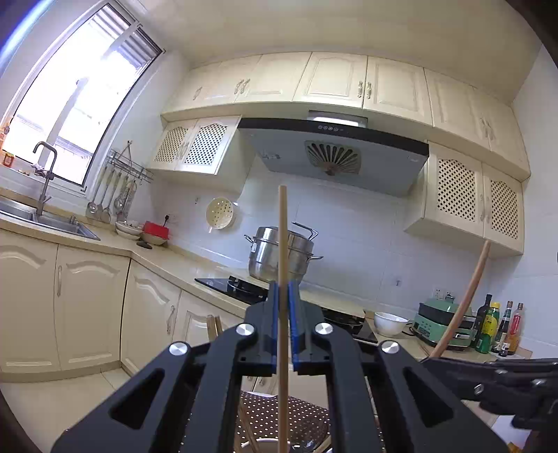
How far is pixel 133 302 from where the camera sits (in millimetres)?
834

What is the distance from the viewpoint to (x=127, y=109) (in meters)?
1.05

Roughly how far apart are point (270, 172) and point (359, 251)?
0.76 metres

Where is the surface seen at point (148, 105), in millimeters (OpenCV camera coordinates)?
(-999, -966, 1170)

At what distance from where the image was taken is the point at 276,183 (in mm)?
1358

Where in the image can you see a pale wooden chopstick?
(281,244)

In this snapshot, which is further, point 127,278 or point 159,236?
point 159,236

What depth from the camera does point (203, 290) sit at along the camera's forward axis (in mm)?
730

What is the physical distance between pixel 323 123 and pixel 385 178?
43.9 centimetres

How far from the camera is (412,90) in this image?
78.0 cm

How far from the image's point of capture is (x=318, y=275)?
1170 millimetres

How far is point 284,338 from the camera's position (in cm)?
10.2

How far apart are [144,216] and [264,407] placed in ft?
5.37

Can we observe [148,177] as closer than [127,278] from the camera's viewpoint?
No

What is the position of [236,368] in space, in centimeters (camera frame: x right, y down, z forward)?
(-1.5, 4.6, 6.2)

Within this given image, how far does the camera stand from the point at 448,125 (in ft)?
2.30

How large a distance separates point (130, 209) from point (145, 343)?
3.336 ft
